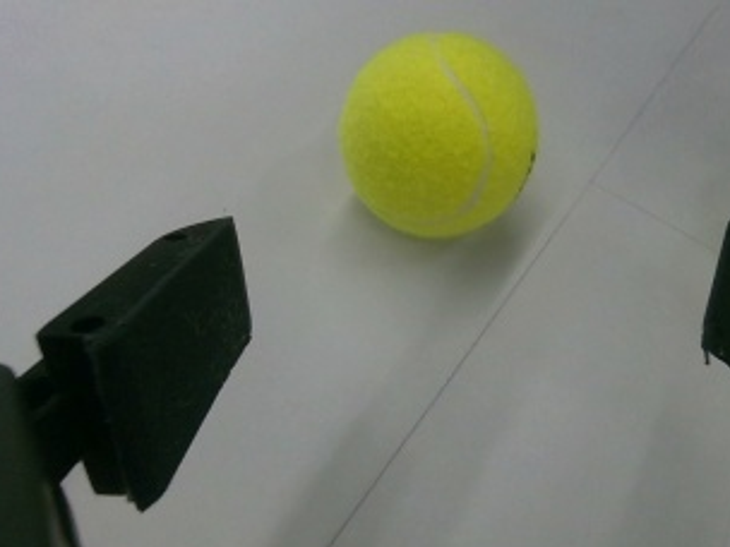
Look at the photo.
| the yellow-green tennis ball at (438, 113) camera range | 14.5 cm |
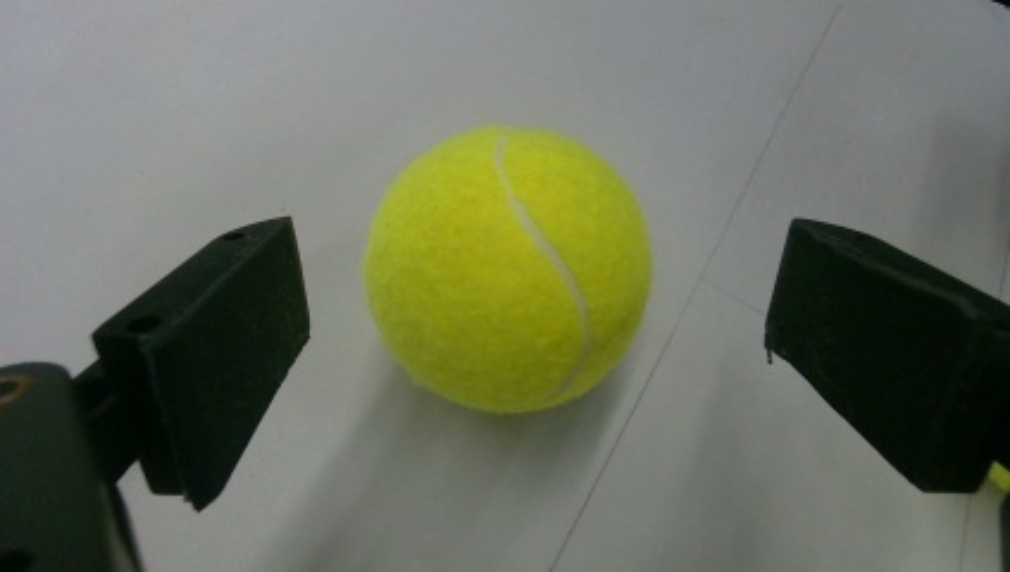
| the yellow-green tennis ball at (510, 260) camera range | 9.2 cm |
